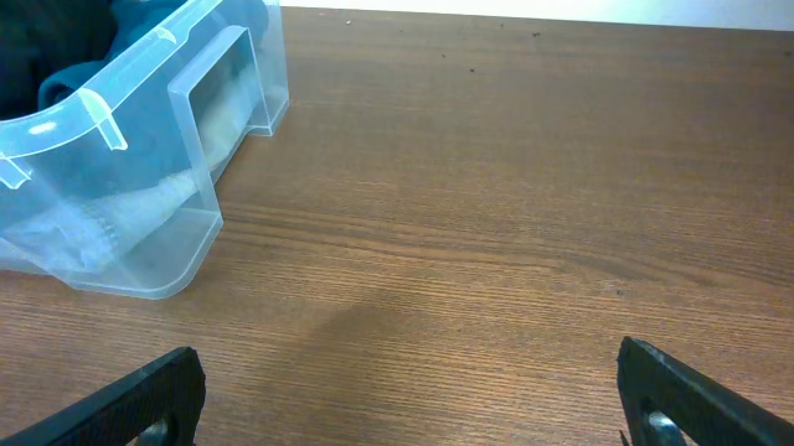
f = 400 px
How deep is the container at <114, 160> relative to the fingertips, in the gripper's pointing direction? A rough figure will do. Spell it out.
Eleven centimetres.

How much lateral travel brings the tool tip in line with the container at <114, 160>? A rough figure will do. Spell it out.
Left by thirteen centimetres.

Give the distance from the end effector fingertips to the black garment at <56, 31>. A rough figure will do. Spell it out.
Twenty-seven centimetres.

